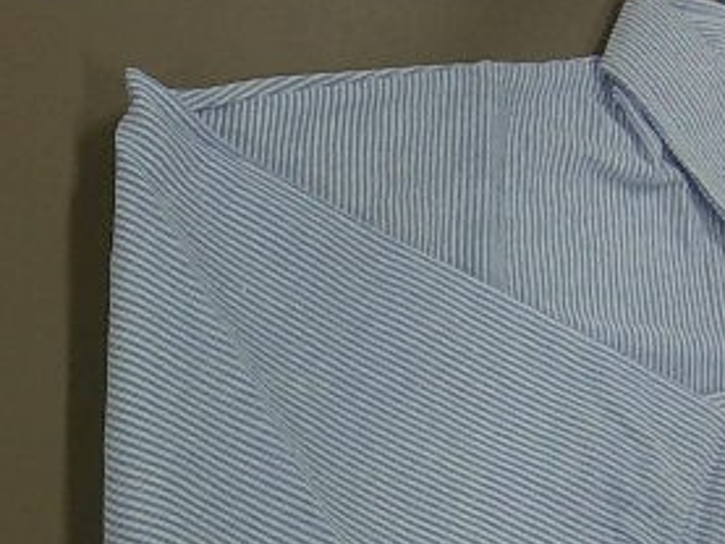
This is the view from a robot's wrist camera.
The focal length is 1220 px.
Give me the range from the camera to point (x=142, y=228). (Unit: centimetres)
~35.1 centimetres
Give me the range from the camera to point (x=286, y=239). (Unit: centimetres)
~37.6 centimetres
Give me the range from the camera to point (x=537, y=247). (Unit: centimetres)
~41.1 centimetres
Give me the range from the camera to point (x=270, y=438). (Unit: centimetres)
~35.3 centimetres
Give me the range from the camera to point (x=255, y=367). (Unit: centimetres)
~35.8 centimetres
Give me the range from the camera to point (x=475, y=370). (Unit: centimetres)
~38.6 centimetres
